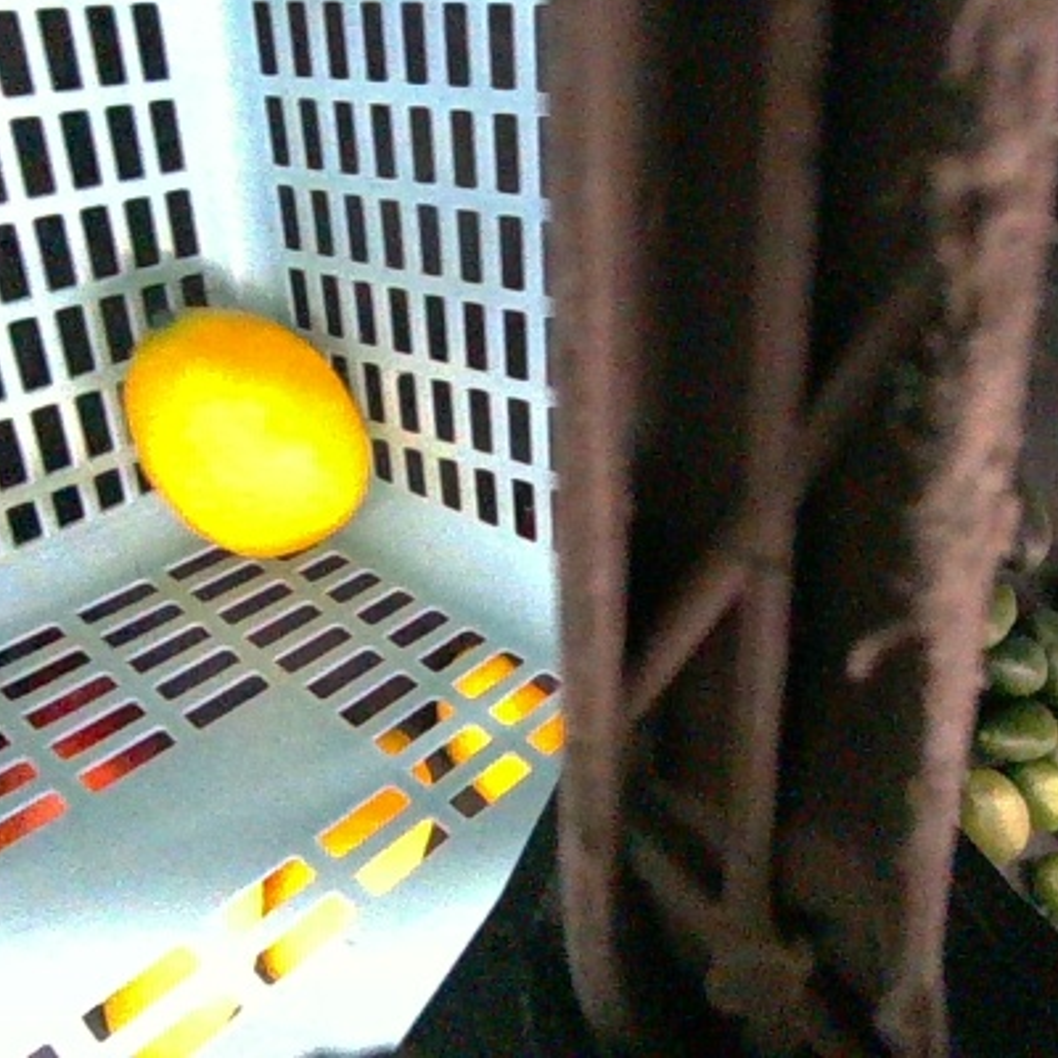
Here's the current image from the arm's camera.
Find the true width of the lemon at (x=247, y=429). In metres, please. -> 0.059m
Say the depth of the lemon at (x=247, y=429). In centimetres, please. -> 28.4cm
